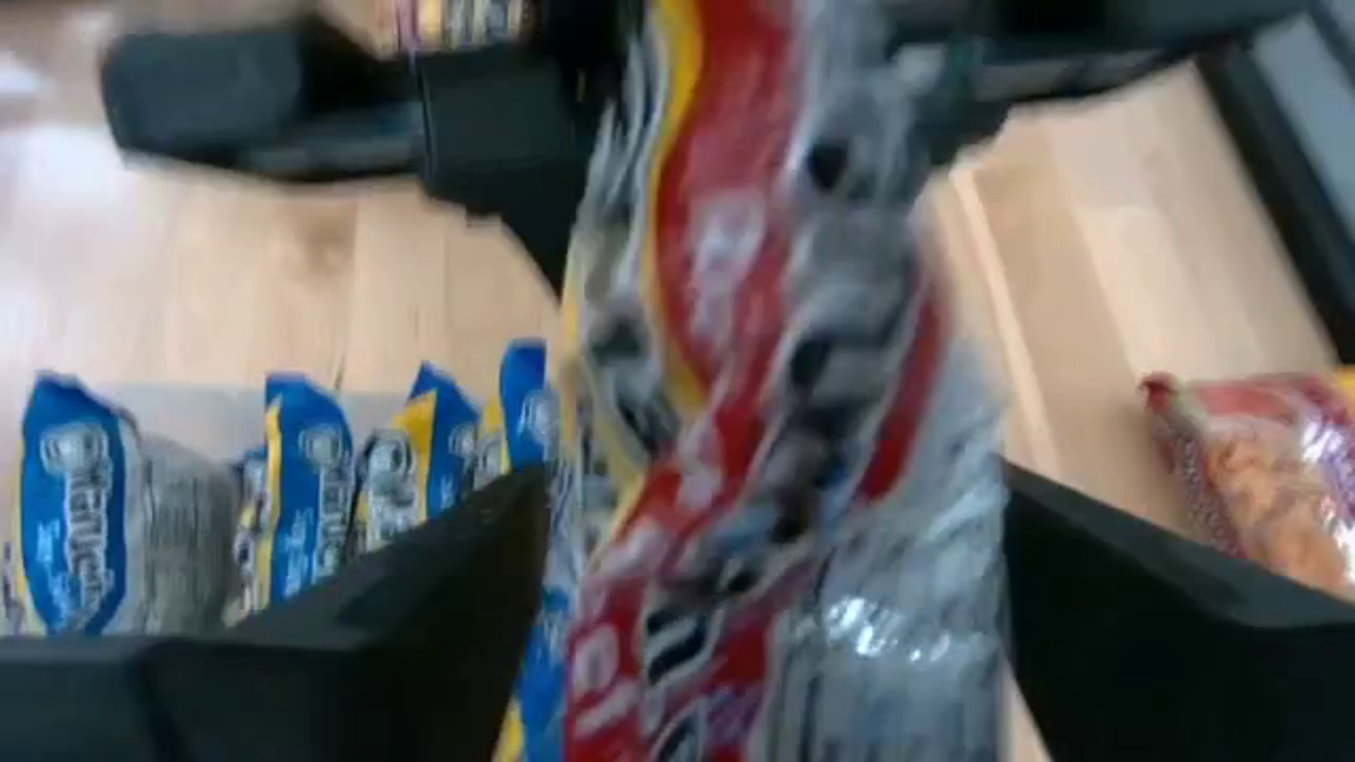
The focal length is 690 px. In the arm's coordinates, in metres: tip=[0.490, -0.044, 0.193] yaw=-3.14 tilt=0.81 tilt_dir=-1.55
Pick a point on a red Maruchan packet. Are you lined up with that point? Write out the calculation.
Red Maruchan packet: pixel (873, 642)
Where the gripper would land, going straight down: (709, 627)
Gap right in the image ≈ 0.012 m
Gap up in the image ≈ -0.024 m
Image right, in the arm's axes = (cos(yaw), sin(yaw)) = (cos(-3.14), sin(-3.14)) = (-1.000, -0.002)
Image up, in the arm's axes = (-sin(yaw), cos(yaw)) = (0.002, -1.000)
Move = gap right · image right + gap up · image up = 0.012 · (-1.000, -0.002) + (-0.024) · (0.002, -1.000) = (-0.012, 0.024) m
New position = tip + move = (0.490, -0.044) + (-0.012, 0.024) = (0.478, -0.020) m
Distance to move = √((-0.012)² + 0.024²) = 0.027 m
Lined up (within 0.02 m)? 0.027 ≥ 0.02, so no
